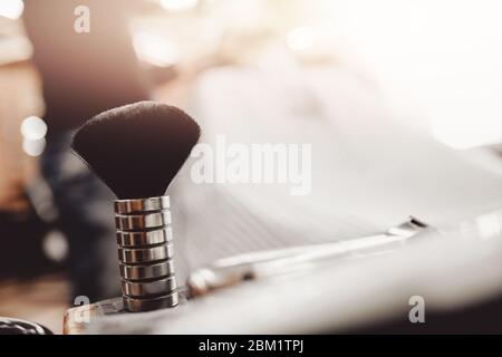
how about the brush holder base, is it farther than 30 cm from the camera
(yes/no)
Yes
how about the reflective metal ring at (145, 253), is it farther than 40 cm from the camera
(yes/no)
Yes
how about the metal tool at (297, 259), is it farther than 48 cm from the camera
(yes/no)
Yes
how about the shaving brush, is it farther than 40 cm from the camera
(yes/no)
Yes
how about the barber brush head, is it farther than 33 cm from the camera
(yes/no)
Yes
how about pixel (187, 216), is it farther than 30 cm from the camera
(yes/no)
Yes
